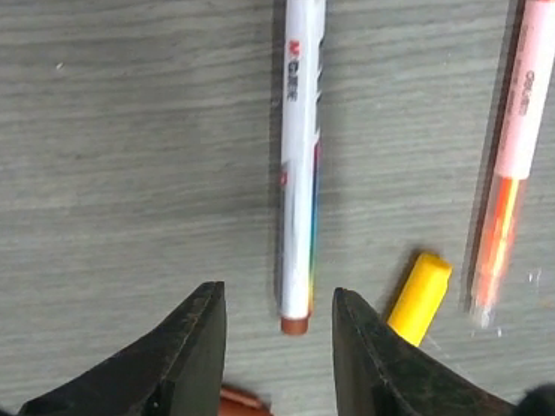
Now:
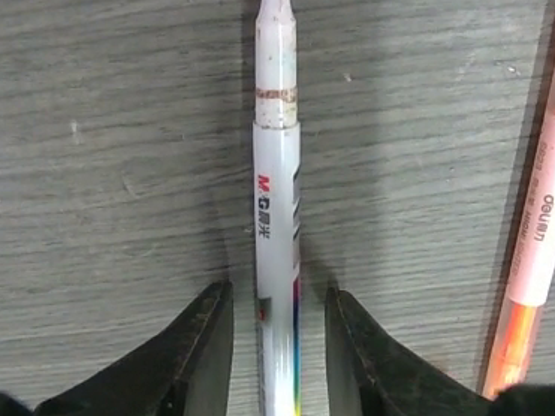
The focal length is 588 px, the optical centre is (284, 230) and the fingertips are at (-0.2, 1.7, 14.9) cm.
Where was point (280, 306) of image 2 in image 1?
[302, 168]
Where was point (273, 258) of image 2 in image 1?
[297, 120]
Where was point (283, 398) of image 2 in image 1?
[300, 265]
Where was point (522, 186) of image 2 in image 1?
[507, 72]
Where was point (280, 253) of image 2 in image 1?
[304, 115]
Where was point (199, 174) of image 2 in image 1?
[236, 48]
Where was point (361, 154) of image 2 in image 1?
[374, 36]
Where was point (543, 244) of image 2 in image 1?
[526, 119]
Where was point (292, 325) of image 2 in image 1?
[311, 191]
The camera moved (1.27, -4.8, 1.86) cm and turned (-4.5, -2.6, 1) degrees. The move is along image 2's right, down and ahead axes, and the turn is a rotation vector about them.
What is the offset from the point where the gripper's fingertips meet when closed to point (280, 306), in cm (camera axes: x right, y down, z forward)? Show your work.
Same point in image 1: (302, 168)
Lens distortion: small
Without the rotation = (302, 168) rotated by (4.5, 2.6, -1) degrees = (328, 120)
Disparity in y = 120 - 306 = -186 px
Pixels from centre = 120 - 230 = -110 px
Depth = (focal length * move down - pixels from centre * move ahead) / disparity = (588 * (-4.8) - (-110) * 1.86) / (-186) = (-2822.4 - (-204.6)) / (-186) = -2617.8 / (-186) = 14.1 cm
Right of the camera = (x - centre x) * depth / focal length = (280 - 284) * 14.1 / 588 = -0.1 cm
Down from the camera = (y - centre y) * depth / focal length = (306 - 230) * 14.1 / 588 = 1.8 cm
From the fingertips = (right, down, depth) - fingertips = (-0.1, 1.8, 14.1) - (-0.2, 1.7, 14.9) = (0.1, 0.1, -0.8) cm
Would closing now pinch that exact spot? yes
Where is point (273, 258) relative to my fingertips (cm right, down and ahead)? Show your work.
Same point in image 1: (297, 120)
Lens distortion: small
Without the rotation = (297, 120) rotated by (4.5, 2.6, -1) degrees = (322, 71)
Disparity in y = 71 - 258 = -187 px
Pixels from centre = 71 - 230 = -159 px
Depth = (focal length * move down - pixels from centre * move ahead) / disparity = (588 * (-4.8) - (-159) * 1.86) / (-187) = (-2822.4 - (-295.74)) / (-187) = -2526.66 / (-187) = 13.5 cm
Right of the camera = (x - centre x) * depth / focal length = (273 - 284) * 13.5 / 588 = -0.3 cm
Down from the camera = (y - centre y) * depth / focal length = (258 - 230) * 13.5 / 588 = 0.6 cm
From the fingertips = (right, down, depth) - fingertips = (-0.3, 0.6, 13.5) - (-0.2, 1.7, 14.9) = (-0.1, -1.1, -1.4) cm
Would closing now pinch that exact spot? maybe
